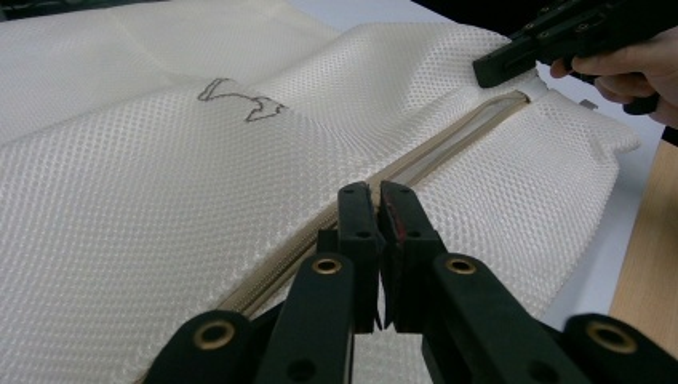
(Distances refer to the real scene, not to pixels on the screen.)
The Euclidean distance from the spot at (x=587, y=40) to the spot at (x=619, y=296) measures 8 inches.
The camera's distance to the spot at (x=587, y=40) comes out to 9 inches.
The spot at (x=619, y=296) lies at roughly 10 inches from the camera.
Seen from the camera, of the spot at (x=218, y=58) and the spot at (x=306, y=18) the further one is the spot at (x=306, y=18).
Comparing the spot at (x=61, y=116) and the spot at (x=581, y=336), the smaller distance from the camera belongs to the spot at (x=581, y=336).
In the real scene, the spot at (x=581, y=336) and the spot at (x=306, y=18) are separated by 18 inches, point to point.
